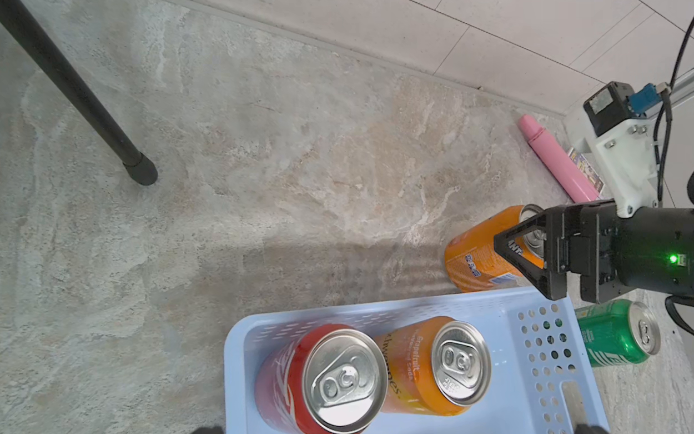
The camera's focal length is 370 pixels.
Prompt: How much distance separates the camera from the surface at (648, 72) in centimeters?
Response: 58.1 centimetres.

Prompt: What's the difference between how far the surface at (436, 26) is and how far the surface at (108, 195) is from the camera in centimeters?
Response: 16.5 centimetres.

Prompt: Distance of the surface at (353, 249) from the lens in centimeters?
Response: 37.4 centimetres.

